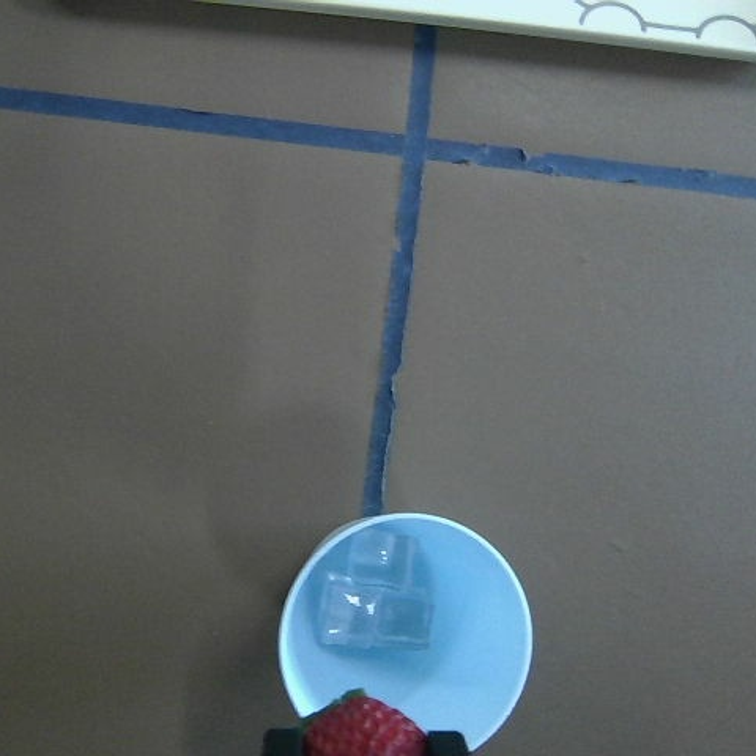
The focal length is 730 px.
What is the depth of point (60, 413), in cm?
30.7
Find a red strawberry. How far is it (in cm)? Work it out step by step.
Pixel: (356, 725)
Opposite edges: (306, 722), (411, 722)
Size in pixels = 411 - 306 = 105 px
True size ~ 2.2 cm
Depth = focal length * true size / size in pixels = 730 * 2.2 / 105 = 15.3 cm
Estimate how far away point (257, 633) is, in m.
0.30
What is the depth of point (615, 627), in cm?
30.9
